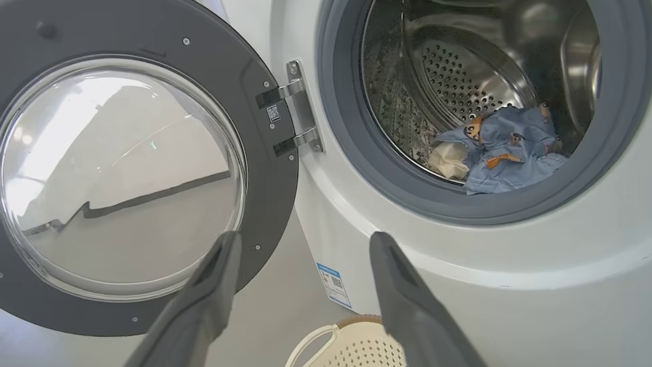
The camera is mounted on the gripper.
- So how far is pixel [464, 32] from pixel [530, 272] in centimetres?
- 40.2 centimetres
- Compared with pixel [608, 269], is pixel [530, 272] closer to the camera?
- no
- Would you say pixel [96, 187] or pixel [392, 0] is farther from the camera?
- pixel [392, 0]
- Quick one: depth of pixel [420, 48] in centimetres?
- 61.1 centimetres
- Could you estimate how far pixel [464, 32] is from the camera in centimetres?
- 56.3 centimetres
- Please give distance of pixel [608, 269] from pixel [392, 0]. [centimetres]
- 47.5 centimetres
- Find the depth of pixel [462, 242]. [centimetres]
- 40.4 centimetres
